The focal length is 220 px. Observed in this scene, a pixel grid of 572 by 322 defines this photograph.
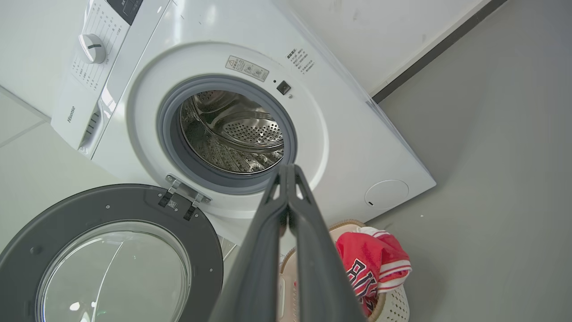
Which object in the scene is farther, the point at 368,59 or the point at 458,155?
the point at 368,59

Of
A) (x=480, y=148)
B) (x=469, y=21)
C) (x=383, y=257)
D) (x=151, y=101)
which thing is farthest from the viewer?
(x=469, y=21)

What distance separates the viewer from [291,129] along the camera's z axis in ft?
1.659

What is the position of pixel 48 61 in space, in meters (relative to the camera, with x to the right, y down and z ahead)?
(-1.162, -0.482, 1.026)

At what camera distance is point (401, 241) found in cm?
57.7

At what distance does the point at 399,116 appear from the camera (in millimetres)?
881

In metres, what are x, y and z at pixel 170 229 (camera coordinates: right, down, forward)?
(-0.293, 0.180, 0.564)

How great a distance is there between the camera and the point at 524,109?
20.71 inches

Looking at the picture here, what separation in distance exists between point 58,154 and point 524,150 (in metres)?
1.930

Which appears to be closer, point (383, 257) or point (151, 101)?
point (383, 257)

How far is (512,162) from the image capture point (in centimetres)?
48.4

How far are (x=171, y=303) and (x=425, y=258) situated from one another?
621mm

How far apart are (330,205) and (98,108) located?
615mm

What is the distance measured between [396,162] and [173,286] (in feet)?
2.045

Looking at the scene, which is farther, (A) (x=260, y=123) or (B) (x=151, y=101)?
(A) (x=260, y=123)

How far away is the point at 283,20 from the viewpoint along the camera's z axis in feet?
1.191

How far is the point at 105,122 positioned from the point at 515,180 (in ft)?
3.062

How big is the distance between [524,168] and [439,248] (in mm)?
253

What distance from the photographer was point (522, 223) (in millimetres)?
411

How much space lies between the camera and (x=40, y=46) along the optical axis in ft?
3.216

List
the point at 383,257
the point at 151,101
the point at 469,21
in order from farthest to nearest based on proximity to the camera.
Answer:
the point at 469,21
the point at 151,101
the point at 383,257

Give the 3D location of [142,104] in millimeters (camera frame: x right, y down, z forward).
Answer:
(-316, -124, 490)

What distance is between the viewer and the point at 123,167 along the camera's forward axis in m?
0.581
